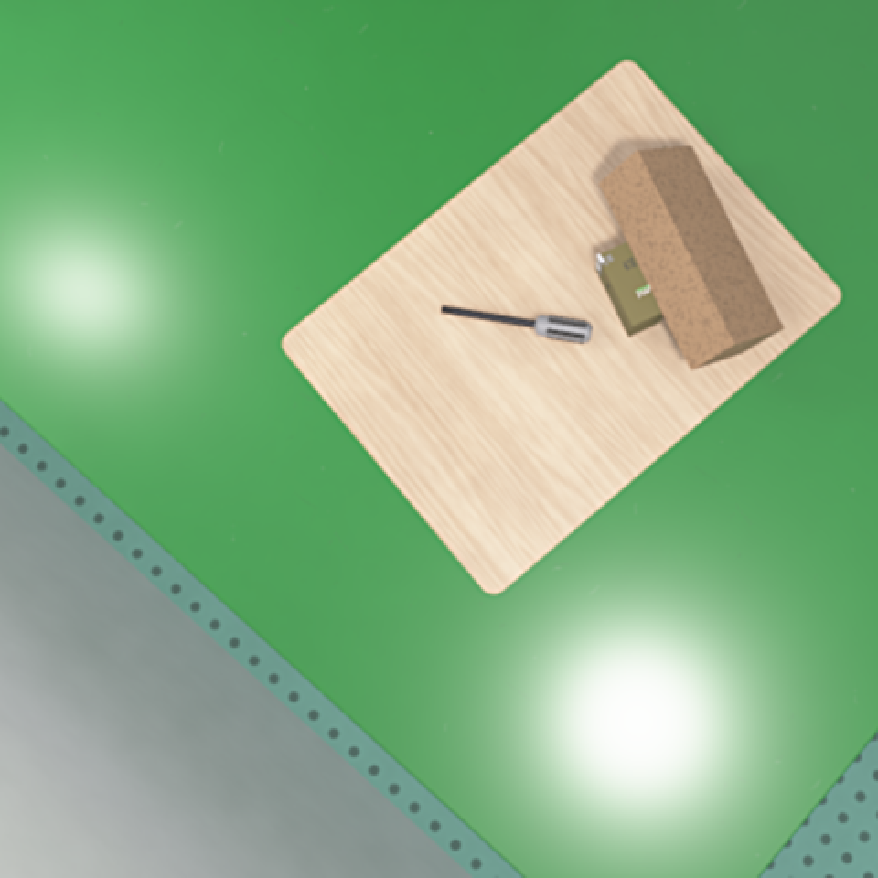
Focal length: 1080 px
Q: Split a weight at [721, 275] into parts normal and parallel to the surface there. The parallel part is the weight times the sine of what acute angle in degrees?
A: 40°.
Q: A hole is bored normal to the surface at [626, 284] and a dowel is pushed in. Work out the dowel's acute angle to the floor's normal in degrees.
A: 1°.
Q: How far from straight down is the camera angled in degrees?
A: 9°.
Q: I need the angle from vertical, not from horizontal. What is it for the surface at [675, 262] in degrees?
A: 40°.
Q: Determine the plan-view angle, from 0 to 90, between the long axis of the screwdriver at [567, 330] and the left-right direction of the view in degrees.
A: 10°.
